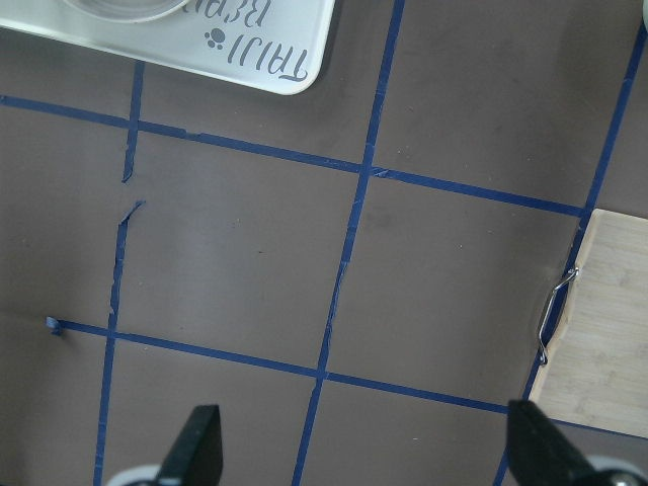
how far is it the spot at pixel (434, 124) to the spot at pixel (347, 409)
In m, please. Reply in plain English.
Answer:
It comes to 0.333 m.
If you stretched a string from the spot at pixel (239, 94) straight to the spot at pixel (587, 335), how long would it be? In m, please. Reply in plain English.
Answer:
approx 0.447 m
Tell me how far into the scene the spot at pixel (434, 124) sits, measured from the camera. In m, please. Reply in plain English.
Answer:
The spot at pixel (434, 124) sits about 0.475 m away.
